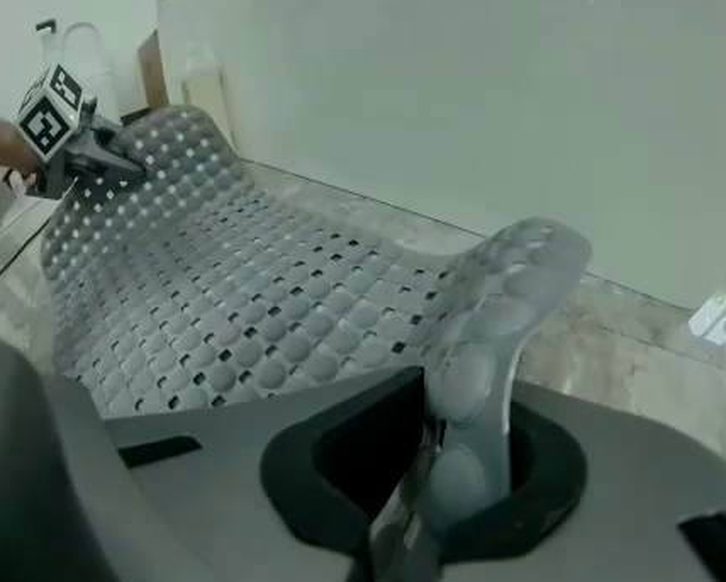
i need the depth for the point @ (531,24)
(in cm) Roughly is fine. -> 10 centimetres
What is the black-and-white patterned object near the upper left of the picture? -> It is a cube bearing square black-and-white fiducial markers, mounted on a gripper.
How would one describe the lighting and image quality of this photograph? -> The image is somewhat dim and soft, with muted colours and a slight greenish tint.
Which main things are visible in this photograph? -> A bumpy grey mat, two grippers, a marker cube, part of a hand and a pale smooth panel.
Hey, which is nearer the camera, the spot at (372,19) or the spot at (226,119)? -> the spot at (372,19)
